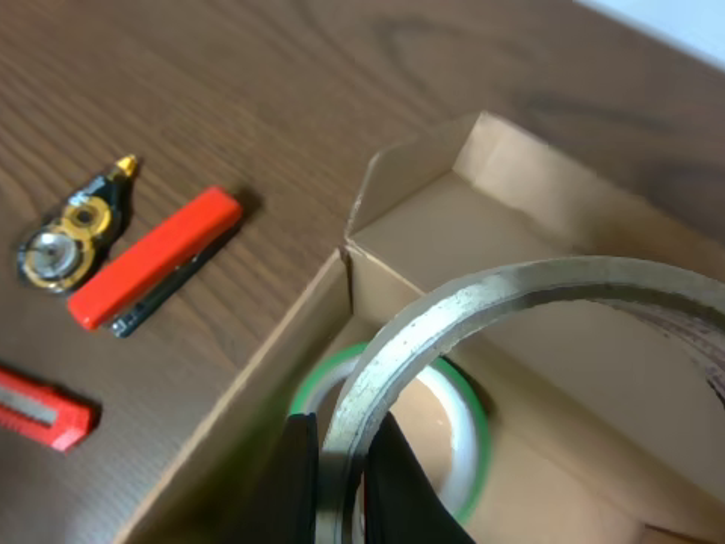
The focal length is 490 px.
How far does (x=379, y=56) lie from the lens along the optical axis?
0.337 m

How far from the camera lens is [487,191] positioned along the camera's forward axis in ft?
0.969

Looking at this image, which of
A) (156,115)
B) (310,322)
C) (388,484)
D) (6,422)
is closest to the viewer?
(388,484)

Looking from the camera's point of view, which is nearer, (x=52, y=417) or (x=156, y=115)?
(x=52, y=417)

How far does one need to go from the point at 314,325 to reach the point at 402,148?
0.280 ft

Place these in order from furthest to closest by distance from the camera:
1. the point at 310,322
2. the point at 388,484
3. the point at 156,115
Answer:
the point at 156,115 > the point at 310,322 > the point at 388,484

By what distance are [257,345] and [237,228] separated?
73mm

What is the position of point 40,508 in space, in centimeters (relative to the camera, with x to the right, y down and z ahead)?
(-16.8, 12.4, 25.0)

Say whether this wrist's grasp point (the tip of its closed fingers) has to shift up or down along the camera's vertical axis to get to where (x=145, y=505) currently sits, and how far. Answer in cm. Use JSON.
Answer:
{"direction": "down", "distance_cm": 4.4}

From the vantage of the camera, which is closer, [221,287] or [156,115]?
[221,287]

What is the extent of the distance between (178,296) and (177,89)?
5.78 inches

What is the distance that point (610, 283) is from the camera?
0.272 ft

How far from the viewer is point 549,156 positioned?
273 millimetres

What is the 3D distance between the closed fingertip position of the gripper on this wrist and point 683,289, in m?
0.066

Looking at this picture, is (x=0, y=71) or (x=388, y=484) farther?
(x=0, y=71)

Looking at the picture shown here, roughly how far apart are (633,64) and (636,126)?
49mm

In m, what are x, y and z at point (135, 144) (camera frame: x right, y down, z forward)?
(-0.149, -0.084, 0.316)

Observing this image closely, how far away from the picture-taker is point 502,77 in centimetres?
33.2

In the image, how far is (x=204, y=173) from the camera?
1.018 ft

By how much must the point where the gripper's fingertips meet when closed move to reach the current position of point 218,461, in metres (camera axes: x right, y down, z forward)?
(-0.056, 0.042, 0.102)

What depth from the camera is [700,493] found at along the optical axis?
174 mm

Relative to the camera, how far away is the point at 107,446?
26.0 cm

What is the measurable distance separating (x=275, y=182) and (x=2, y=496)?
0.748ft

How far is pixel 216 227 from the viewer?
268mm

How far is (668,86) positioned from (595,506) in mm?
269

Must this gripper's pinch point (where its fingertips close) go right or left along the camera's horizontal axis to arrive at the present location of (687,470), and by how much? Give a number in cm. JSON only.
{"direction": "right", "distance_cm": 11.6}

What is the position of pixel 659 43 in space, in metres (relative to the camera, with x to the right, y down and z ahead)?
(0.205, -0.158, 0.340)
